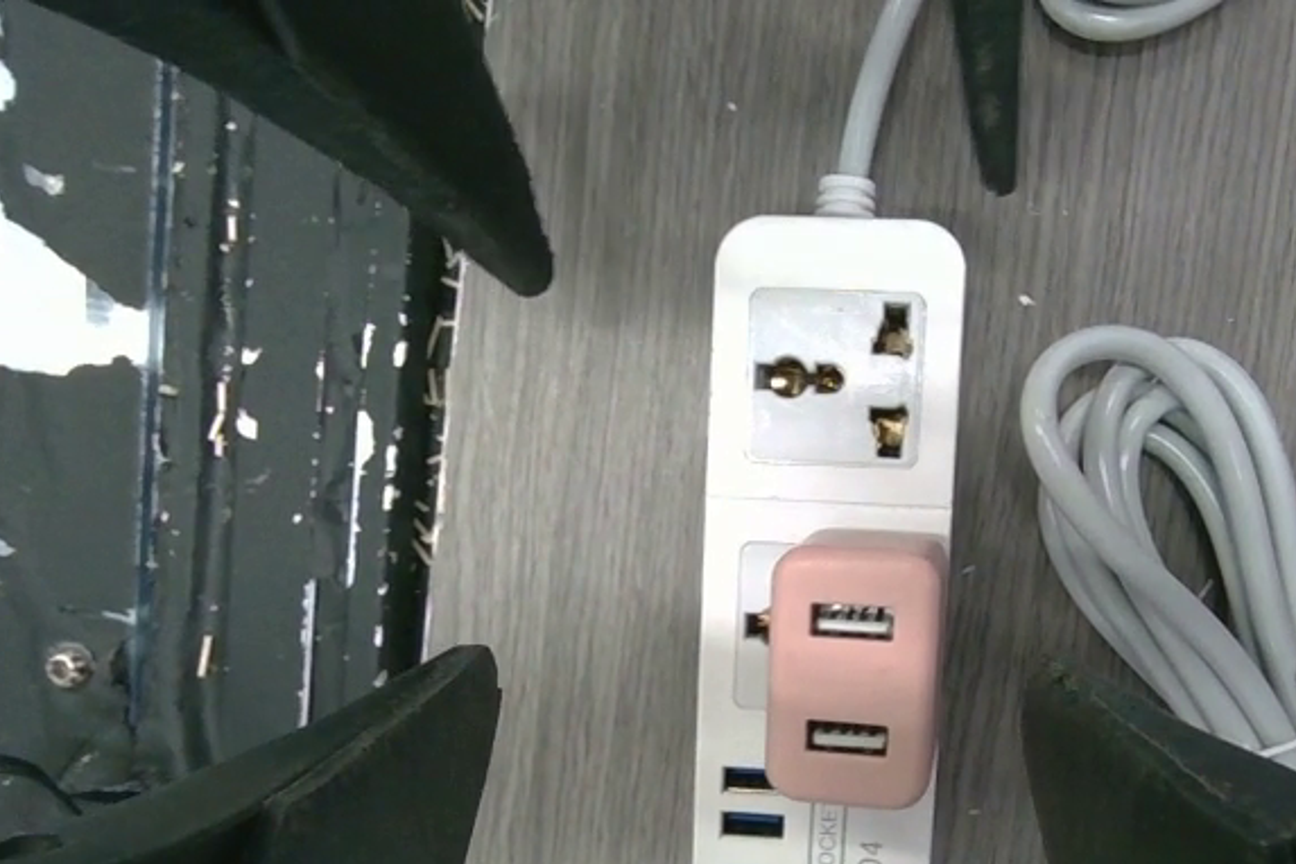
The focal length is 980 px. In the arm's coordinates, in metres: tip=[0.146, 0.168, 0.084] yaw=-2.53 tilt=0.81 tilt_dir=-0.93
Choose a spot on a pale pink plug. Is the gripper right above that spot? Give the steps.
Pale pink plug: at (858, 582)
Going straight down, the gripper lands at: (751, 671)
Error right in the image ≈ 0.016 m
Error up in the image ≈ 0.014 m
Image right, in the arm's axes = (cos(yaw), sin(yaw)) = (cos(-2.53), sin(-2.53)) = (-0.819, -0.574)
Image up, in the arm's axes = (-sin(yaw), cos(yaw)) = (0.574, -0.819)
Move = error right × image right + error up × image up = 0.016 × (-0.819, -0.574) + 0.014 × (0.574, -0.819) = (-0.005, -0.021) m
Goal = tip + move = (0.146, 0.168) + (-0.005, -0.021) = (0.141, 0.147) m
Length of the move = √((-0.005)² + (-0.021)²) = 0.022 m
Lined up (within 0.02 m)? 0.022 ≥ 0.02, so no
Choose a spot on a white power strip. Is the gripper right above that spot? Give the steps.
White power strip: at (840, 288)
Going straight down, the gripper lands at: (751, 671)
Error right in the image ≈ 0.015 m
Error up in the image ≈ 0.067 m
Image right, in the arm's axes = (cos(yaw), sin(yaw)) = (cos(-2.53), sin(-2.53)) = (-0.819, -0.574)
Image up, in the arm's axes = (-sin(yaw), cos(yaw)) = (0.574, -0.819)
Move = error right × image right + error up × image up = 0.015 × (-0.819, -0.574) + 0.067 × (0.574, -0.819) = (0.026, -0.063) m
Goal = tip + move = (0.146, 0.168) + (0.026, -0.063) = (0.172, 0.105) m
Length of the move = √(0.026² + (-0.063)²) = 0.068 m
Lined up (within 0.02 m)? 0.068 ≥ 0.02, so no
